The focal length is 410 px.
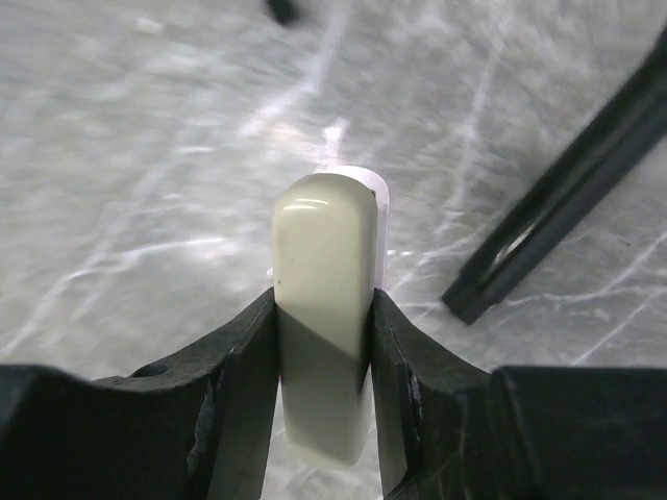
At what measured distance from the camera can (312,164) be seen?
0.286m

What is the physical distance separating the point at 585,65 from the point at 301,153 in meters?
0.184

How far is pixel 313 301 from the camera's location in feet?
0.389

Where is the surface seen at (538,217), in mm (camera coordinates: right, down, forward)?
(109, -17, 226)

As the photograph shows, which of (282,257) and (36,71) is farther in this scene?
(36,71)

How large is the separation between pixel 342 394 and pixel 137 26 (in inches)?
13.11

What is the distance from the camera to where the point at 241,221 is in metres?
0.301

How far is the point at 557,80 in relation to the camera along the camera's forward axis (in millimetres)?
246

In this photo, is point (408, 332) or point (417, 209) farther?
point (417, 209)

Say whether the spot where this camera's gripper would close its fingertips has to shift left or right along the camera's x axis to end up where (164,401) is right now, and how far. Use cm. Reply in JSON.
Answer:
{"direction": "left", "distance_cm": 1.7}

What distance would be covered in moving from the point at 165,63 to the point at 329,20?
0.133 meters

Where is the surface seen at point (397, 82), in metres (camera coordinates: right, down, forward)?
(0.037, -0.109, 0.270)

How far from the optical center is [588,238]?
24.4 cm

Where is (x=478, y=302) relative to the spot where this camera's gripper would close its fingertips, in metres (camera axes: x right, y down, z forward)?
(0.085, 0.013, 0.088)

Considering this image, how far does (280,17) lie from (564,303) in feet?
0.866

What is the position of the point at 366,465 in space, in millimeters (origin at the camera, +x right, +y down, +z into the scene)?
(17, 150, 281)

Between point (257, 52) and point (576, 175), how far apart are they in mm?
226

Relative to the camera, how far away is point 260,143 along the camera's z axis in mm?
296

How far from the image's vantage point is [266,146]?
0.295m

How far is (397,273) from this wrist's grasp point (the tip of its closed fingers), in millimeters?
131

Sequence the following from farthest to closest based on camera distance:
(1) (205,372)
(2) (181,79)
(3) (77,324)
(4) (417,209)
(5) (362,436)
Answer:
1. (3) (77,324)
2. (2) (181,79)
3. (4) (417,209)
4. (5) (362,436)
5. (1) (205,372)

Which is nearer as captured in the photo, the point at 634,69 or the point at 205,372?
the point at 205,372

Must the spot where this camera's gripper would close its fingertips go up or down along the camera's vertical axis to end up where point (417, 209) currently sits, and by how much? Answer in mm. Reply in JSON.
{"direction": "up", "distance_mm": 43}

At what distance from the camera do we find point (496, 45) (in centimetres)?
25.4

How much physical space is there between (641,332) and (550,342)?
0.050m

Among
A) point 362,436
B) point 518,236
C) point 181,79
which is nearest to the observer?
point 362,436

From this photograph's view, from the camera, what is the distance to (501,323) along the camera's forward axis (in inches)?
10.13
